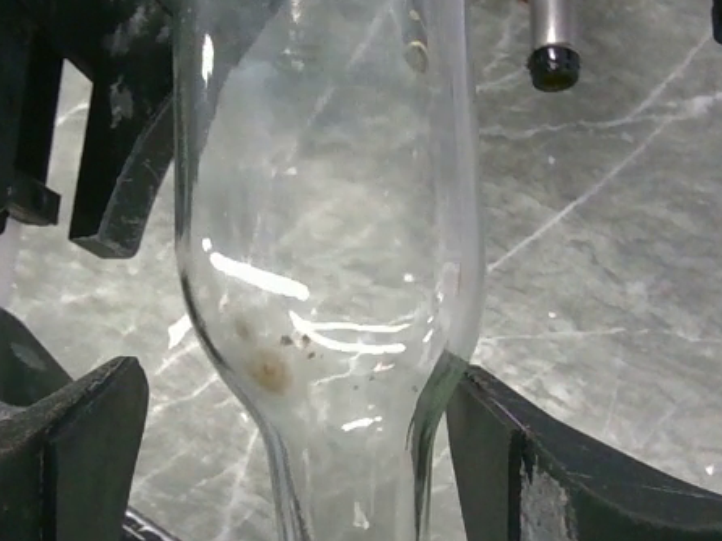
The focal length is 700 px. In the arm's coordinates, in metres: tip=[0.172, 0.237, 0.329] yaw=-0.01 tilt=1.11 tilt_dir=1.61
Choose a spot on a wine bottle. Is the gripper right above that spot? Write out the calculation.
Wine bottle: pixel (321, 198)
Where the gripper would land: (296, 379)
Error right in the picture ≈ 0.009 m
Error up in the picture ≈ 0.028 m
Picture right, in the arm's axes = (cos(yaw), sin(yaw)) = (cos(-0.01), sin(-0.01)) = (1.000, -0.010)
Picture up, in the arm's axes = (-sin(yaw), cos(yaw)) = (0.010, 1.000)
Move = error right × picture right + error up × picture up = 0.009 × (1.000, -0.010) + 0.028 × (0.010, 1.000) = (0.009, 0.028) m
Target = tip + move = (0.172, 0.237) + (0.009, 0.028) = (0.181, 0.265) m
Distance to move = √(0.009² + 0.028²) = 0.029 m
Lined up (within 0.02 m)? 0.029 ≥ 0.02, so no
